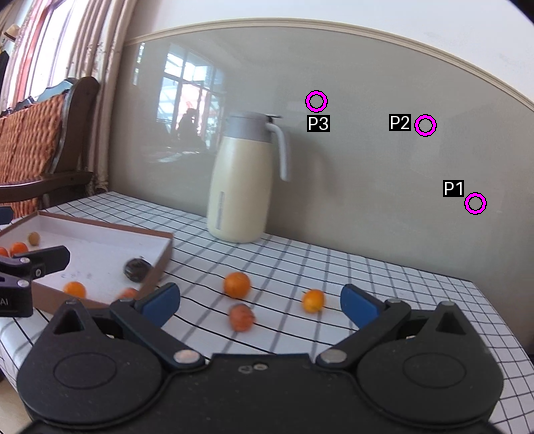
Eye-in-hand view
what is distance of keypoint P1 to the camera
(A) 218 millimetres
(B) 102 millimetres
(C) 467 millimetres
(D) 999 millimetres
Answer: C
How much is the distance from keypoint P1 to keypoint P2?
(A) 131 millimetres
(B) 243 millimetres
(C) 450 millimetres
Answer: B
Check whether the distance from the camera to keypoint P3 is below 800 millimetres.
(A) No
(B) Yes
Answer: B
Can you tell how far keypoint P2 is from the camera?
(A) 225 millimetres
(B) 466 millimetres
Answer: B
